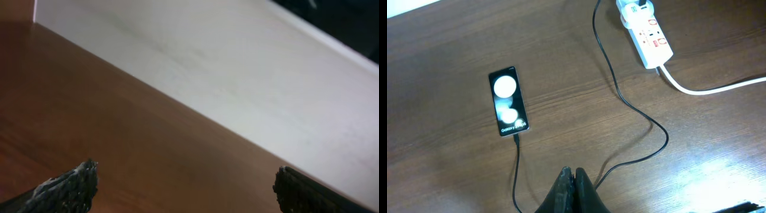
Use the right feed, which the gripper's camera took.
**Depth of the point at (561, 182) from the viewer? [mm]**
75 mm

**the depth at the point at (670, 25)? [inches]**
18.7 in

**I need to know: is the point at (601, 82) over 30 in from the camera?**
no

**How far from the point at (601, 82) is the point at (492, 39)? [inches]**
12.4 in

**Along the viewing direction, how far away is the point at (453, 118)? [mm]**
468 mm

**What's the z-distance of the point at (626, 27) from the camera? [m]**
0.461 m

